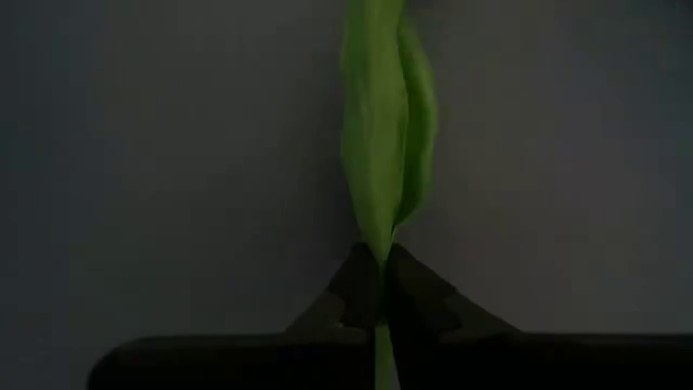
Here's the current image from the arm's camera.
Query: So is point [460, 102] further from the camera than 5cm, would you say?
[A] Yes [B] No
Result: [A] Yes
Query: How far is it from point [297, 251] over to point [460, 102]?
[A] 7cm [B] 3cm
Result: [A] 7cm
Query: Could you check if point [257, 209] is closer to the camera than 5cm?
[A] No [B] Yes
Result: [A] No
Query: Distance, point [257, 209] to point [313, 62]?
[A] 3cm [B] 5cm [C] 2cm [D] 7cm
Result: [B] 5cm
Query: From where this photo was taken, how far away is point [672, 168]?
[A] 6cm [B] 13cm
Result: [B] 13cm
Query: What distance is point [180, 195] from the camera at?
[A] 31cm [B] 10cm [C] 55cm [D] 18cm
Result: [B] 10cm
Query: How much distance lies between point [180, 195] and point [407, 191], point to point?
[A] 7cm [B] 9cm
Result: [A] 7cm
